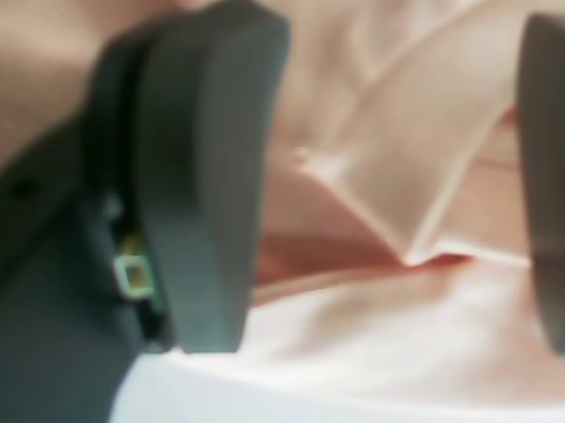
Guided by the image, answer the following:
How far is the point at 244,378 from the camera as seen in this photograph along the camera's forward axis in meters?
0.160

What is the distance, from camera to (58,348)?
0.272ft

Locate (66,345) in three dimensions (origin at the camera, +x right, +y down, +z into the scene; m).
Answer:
(-0.021, 0.013, 0.085)

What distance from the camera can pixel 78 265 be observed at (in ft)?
0.280

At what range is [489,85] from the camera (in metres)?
0.127

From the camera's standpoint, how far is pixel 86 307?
0.288 ft

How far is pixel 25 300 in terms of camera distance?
76 millimetres

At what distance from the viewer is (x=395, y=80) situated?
0.129 metres

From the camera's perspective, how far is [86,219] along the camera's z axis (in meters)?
0.086

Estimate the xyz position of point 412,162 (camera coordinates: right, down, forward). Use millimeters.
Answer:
(22, -8, 130)

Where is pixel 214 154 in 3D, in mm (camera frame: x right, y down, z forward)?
(-7, -6, 89)

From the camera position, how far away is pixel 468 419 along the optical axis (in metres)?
0.182
